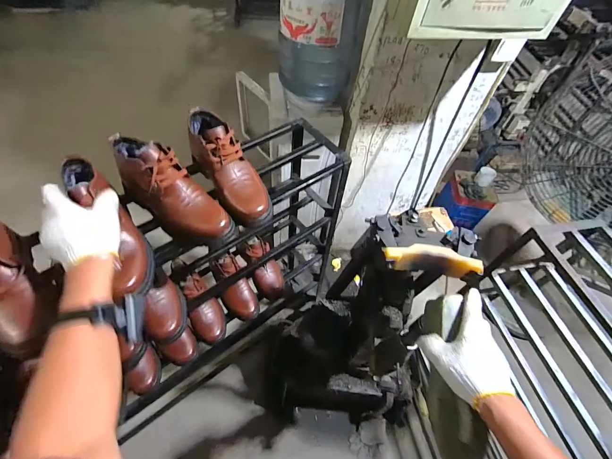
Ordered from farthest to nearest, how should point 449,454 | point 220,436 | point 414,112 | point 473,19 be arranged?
1. point 220,436
2. point 414,112
3. point 473,19
4. point 449,454

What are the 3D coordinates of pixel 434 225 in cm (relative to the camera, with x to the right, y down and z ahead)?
(67.1, -2.1, 158.9)

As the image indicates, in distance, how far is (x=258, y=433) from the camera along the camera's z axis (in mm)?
1321

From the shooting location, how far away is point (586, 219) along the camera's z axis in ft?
4.531

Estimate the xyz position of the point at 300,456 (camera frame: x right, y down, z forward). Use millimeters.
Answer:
(-24, 985, 1323)

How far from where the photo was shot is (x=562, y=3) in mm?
746

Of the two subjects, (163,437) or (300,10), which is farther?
(163,437)

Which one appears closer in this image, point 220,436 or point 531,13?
point 531,13

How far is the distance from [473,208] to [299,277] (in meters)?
1.142

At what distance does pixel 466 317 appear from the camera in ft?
1.665

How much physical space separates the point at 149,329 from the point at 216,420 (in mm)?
848

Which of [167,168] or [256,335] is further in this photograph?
[256,335]

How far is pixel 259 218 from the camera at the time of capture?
0.641 metres

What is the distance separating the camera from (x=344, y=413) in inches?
54.47

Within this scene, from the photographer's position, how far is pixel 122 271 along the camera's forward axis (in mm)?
521

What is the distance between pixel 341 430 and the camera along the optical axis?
1.365 metres

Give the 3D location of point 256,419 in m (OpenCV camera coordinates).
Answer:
(-0.218, 0.833, 1.336)

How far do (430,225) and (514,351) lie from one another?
2.274 ft

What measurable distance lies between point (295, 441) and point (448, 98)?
1.539 metres

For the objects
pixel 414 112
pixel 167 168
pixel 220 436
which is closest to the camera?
pixel 167 168

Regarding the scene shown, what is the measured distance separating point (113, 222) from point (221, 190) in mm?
210

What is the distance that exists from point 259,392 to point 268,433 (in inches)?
6.62

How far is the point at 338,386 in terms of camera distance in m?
1.234
